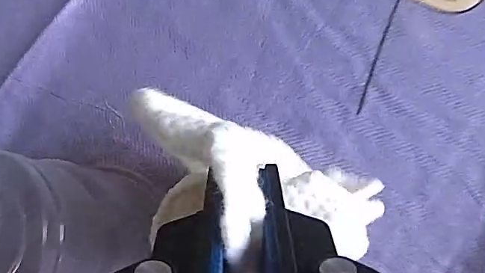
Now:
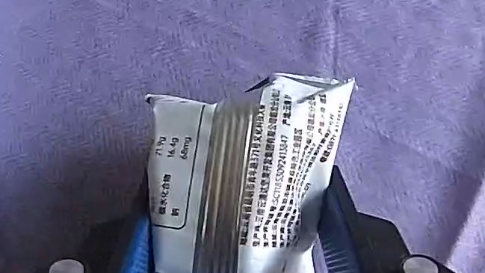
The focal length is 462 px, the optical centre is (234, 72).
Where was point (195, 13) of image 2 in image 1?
hidden
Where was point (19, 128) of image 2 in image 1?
out of view
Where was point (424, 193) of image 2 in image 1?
out of view
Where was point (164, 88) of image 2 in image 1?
out of view
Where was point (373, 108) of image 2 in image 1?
out of view
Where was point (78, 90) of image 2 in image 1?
out of view
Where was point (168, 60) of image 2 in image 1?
out of view
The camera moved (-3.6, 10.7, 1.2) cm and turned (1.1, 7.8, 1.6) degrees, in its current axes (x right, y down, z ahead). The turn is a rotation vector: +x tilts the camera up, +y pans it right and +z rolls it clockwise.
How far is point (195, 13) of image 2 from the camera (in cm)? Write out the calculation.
In image 1: hidden, so can't triangulate
Depth ≈ 16.5 cm
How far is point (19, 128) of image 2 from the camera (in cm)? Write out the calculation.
In image 1: out of view, so can't triangulate
Depth ≈ 15.3 cm
